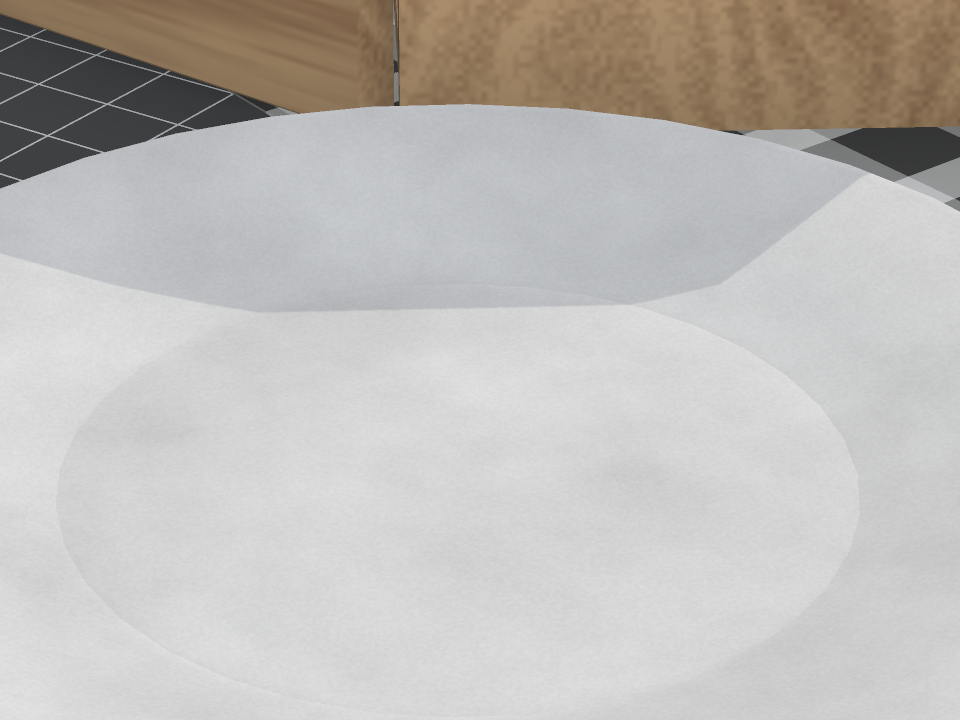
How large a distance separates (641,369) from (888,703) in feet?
0.427

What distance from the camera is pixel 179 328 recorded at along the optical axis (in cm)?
53.7

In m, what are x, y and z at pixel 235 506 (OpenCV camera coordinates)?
(-0.046, 0.027, 0.480)

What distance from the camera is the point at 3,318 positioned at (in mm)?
525

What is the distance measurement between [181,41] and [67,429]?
6.98 inches

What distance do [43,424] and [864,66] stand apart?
0.236 metres

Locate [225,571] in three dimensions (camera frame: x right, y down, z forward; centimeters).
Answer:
(-4.6, 3.8, 46.2)

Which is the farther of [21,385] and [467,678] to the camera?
[21,385]

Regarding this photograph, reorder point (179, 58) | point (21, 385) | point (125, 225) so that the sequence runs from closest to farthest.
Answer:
1. point (21, 385)
2. point (125, 225)
3. point (179, 58)

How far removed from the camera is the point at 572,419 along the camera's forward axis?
1.667 ft

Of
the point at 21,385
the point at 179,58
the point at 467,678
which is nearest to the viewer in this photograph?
the point at 467,678

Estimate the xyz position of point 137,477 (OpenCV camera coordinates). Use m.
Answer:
(-0.065, 0.022, 0.489)

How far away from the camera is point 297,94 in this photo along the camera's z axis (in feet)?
2.083

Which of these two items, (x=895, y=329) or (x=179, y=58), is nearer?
(x=895, y=329)

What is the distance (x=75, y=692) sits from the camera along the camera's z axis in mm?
418

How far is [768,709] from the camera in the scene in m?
0.417

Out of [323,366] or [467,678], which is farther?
[323,366]

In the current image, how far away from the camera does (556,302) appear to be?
550mm

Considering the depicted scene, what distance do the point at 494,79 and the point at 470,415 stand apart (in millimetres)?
141

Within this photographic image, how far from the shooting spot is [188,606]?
1.484 feet

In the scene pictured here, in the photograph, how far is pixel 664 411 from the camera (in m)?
0.511

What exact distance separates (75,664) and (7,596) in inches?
0.98

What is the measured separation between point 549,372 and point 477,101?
12.4cm
